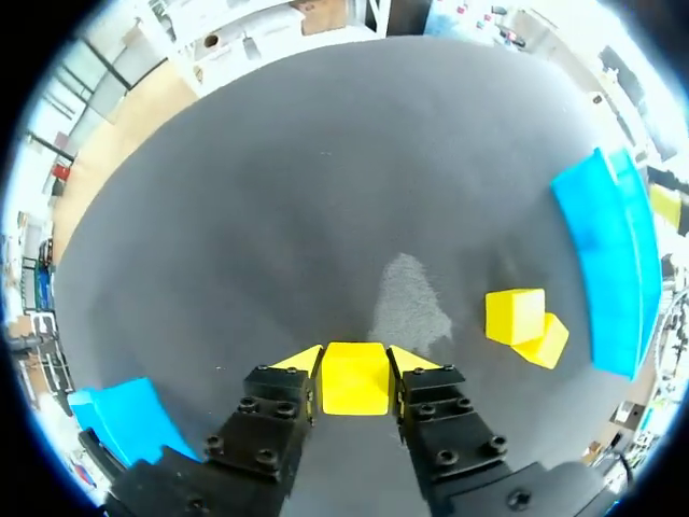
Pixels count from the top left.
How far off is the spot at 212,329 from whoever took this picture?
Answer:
12 cm
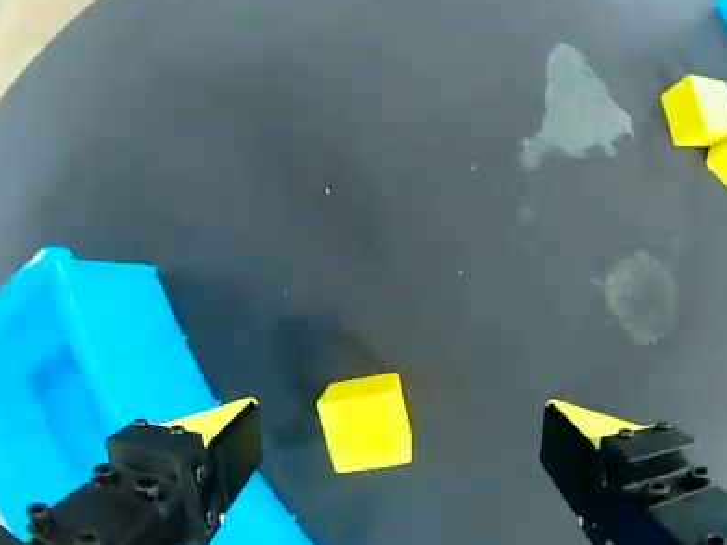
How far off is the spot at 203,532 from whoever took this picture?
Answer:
7 cm
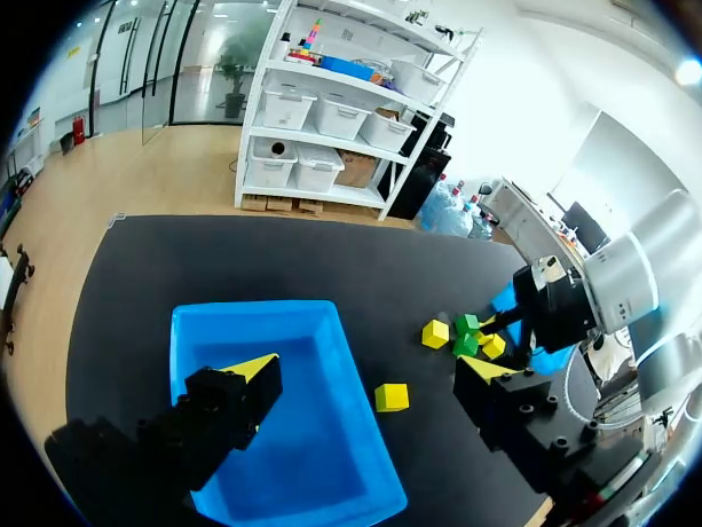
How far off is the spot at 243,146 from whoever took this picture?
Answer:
117 cm
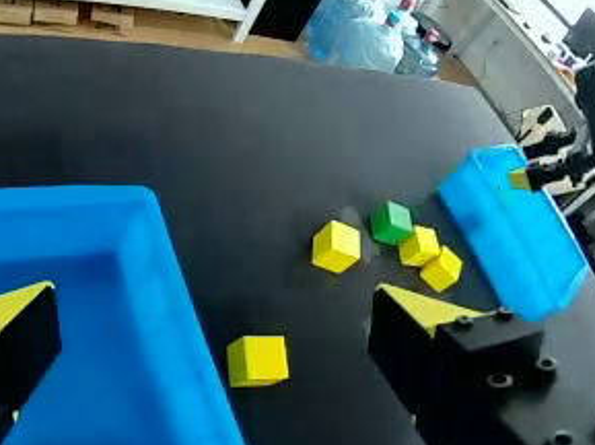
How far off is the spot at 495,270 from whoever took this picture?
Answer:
50 cm
